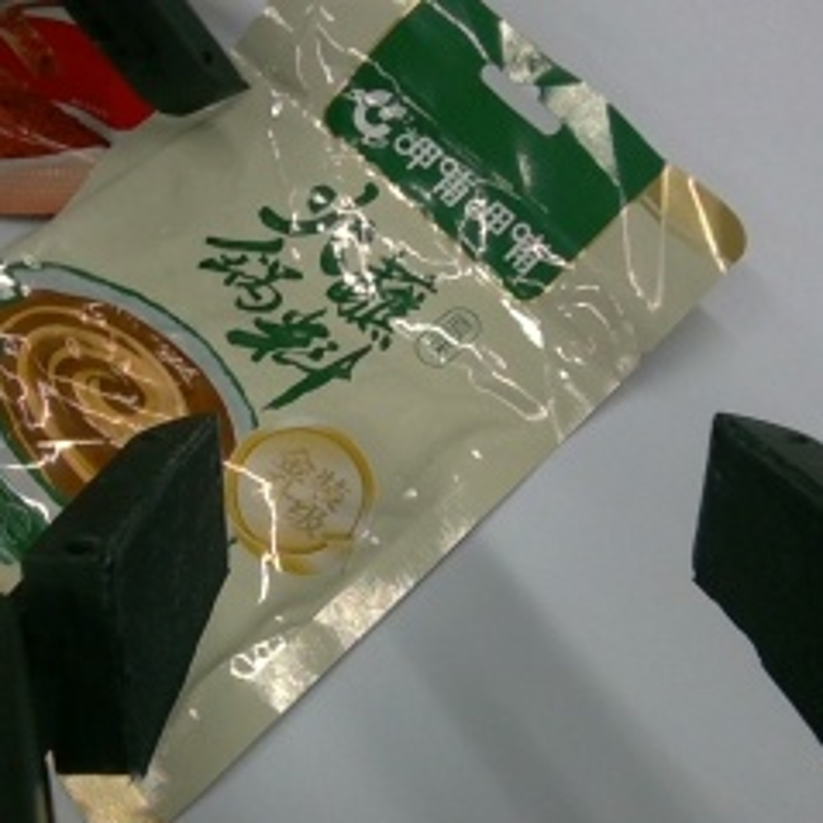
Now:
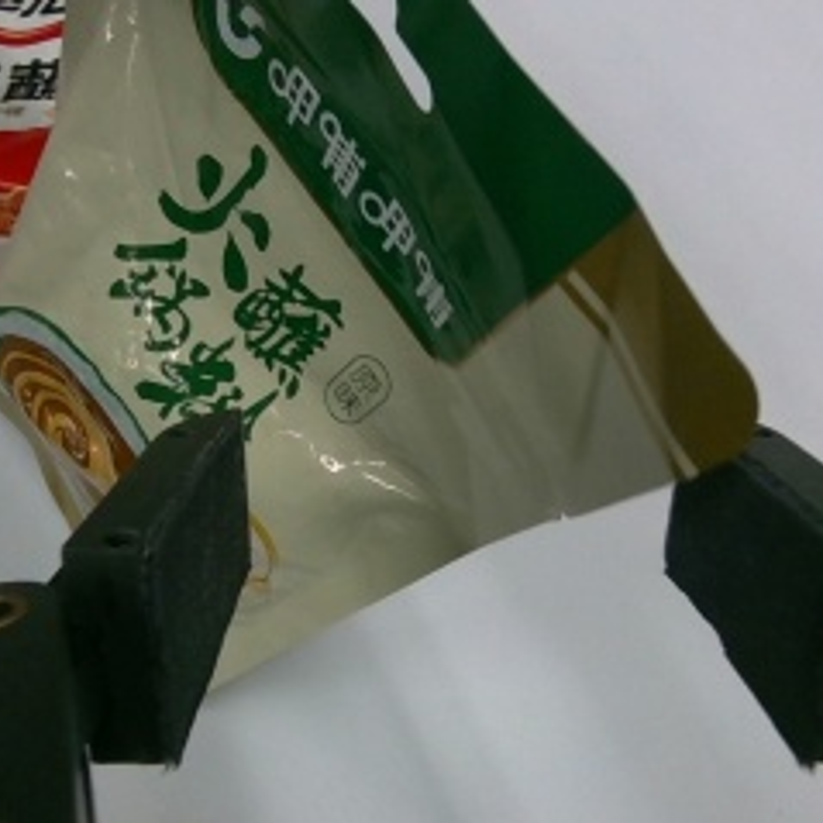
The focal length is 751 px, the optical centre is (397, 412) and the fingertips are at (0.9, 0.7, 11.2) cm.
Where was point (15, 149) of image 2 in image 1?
out of view
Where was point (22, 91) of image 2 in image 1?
out of view
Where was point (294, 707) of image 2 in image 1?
[346, 712]
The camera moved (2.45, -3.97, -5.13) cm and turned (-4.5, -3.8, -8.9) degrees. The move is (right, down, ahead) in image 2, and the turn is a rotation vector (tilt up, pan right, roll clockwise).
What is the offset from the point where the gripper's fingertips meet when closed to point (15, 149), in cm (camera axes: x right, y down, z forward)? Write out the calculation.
In image 1: out of view, so can't triangulate
Depth by eye ≈ 23.5 cm
Right of the camera ≈ -12.1 cm
Down from the camera ≈ -8.3 cm
From the fingertips = (right, down, depth) - fingertips = (-12.1, -8.3, 23.5) - (0.9, 0.7, 11.2) = (-13.0, -9.0, 12.3) cm
Would closing now pinch that exact spot? no
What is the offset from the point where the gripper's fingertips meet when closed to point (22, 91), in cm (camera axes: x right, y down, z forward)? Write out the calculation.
In image 1: out of view, so can't triangulate
Depth by eye ≈ 26.1 cm
Right of the camera ≈ -13.2 cm
Down from the camera ≈ -11.3 cm
From the fingertips = (right, down, depth) - fingertips = (-13.2, -11.3, 26.1) - (0.9, 0.7, 11.2) = (-14.1, -12.0, 14.9) cm
Would closing now pinch that exact spot? no
